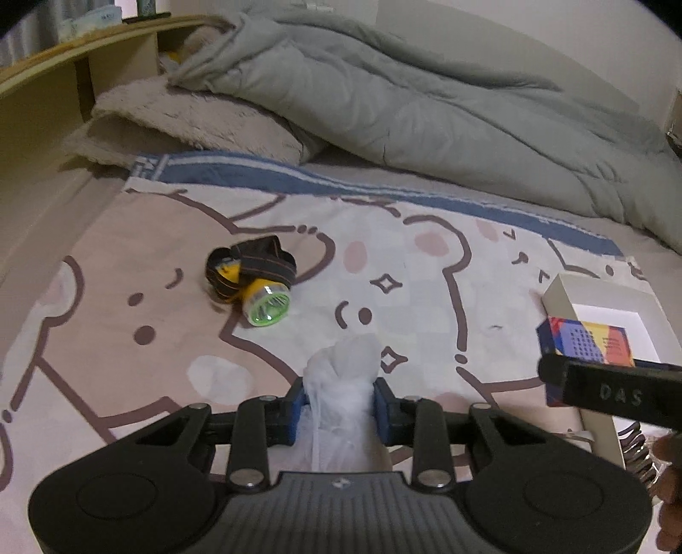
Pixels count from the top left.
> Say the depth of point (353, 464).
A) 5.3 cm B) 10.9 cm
B
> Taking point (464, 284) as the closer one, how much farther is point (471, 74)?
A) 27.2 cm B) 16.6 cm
A
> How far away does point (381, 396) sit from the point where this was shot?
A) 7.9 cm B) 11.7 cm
B
